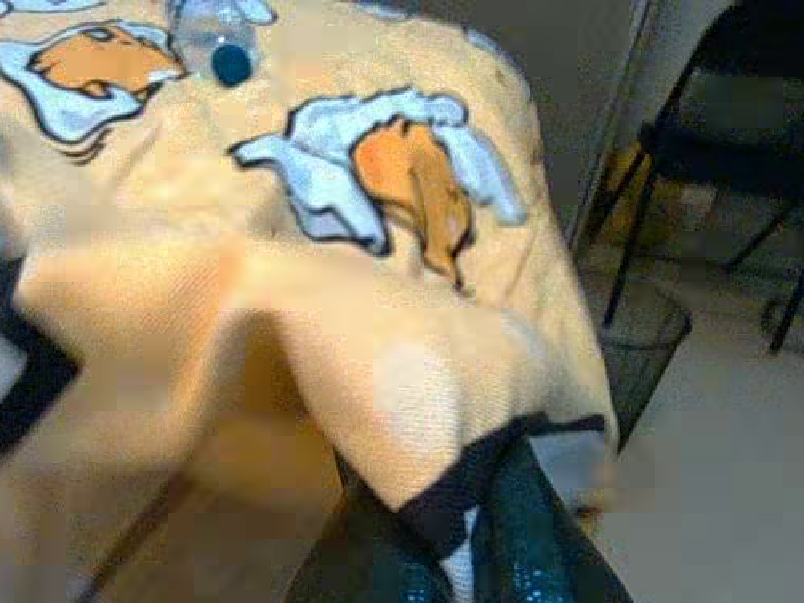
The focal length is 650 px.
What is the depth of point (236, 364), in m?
0.09
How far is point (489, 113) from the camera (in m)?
0.63
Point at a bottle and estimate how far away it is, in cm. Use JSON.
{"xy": [215, 39], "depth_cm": 48.9}
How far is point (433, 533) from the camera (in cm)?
6.5
